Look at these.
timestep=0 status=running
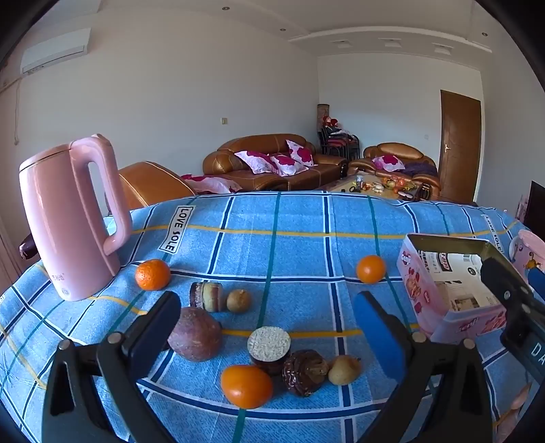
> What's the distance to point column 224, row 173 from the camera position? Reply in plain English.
Estimated at 223 centimetres.
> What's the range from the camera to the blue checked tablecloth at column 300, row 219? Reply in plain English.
Close to 32 centimetres.
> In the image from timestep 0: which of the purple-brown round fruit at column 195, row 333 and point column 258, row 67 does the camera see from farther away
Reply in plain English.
My answer is point column 258, row 67.
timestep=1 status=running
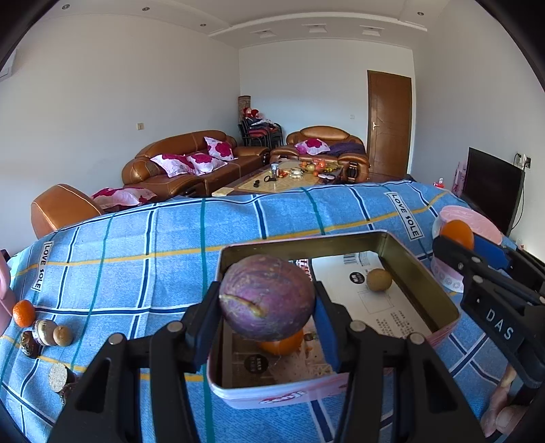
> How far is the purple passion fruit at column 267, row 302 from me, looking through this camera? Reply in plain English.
8 centimetres from the camera.
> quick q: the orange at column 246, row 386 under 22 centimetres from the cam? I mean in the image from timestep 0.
Yes.
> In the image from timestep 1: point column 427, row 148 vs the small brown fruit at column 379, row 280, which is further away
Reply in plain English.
Point column 427, row 148, by depth.
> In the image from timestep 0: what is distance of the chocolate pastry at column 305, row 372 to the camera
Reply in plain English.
11 centimetres.
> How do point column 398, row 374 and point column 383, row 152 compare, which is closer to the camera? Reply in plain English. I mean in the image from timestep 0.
Point column 398, row 374, it seems.
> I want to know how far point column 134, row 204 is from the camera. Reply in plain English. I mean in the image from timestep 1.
Maybe 111 centimetres.
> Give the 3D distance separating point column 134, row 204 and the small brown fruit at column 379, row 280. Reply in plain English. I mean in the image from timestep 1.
About 136 centimetres, straight-line.
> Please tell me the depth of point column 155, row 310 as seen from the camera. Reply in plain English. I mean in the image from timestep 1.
That's 18 centimetres.
